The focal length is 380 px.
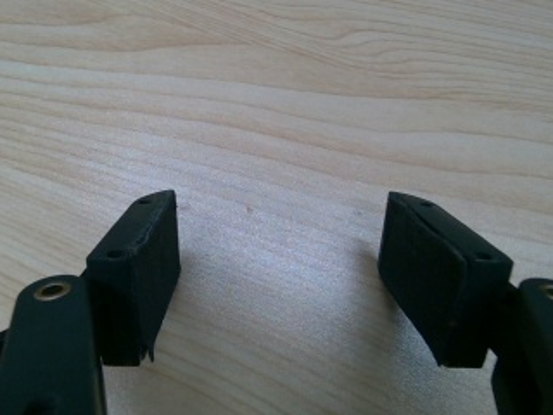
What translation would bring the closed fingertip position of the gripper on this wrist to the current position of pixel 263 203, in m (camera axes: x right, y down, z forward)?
(-0.005, -0.008, 0.004)

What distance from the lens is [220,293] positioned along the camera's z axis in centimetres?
10.2

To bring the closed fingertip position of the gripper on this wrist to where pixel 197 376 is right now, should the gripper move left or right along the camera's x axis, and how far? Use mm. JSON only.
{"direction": "left", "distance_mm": 20}

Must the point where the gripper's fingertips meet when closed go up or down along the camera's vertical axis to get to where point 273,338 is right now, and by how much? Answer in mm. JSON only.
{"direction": "down", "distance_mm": 27}

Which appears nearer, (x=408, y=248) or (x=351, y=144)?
(x=408, y=248)

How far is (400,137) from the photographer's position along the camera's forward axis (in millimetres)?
133

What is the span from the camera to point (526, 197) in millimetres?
124

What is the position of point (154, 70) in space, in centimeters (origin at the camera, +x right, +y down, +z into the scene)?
(-4.7, -5.3, 14.2)

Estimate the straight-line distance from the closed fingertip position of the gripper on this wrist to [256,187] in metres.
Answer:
0.016

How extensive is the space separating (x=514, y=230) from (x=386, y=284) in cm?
4.5

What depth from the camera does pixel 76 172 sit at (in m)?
0.117

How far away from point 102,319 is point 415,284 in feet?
0.202

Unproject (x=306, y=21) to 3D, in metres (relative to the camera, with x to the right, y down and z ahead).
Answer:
(0.013, -0.080, 0.162)

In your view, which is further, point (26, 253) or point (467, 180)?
point (467, 180)

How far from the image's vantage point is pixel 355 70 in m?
0.148

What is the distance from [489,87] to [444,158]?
0.139 feet

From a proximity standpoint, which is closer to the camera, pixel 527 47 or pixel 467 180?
pixel 467 180

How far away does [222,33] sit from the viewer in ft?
0.509

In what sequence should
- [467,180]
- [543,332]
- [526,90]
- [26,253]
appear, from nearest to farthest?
[543,332] < [26,253] < [467,180] < [526,90]

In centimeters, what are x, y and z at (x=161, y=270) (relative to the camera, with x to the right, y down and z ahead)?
(-2.4, 1.3, 7.7)

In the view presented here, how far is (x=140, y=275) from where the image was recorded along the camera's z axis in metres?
0.065

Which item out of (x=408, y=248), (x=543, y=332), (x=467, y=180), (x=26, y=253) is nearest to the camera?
(x=543, y=332)

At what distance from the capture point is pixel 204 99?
13.6 cm

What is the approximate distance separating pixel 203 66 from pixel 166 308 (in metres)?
0.097

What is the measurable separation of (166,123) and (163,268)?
0.068m

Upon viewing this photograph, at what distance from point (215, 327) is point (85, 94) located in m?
0.099

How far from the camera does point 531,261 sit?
11.3 centimetres
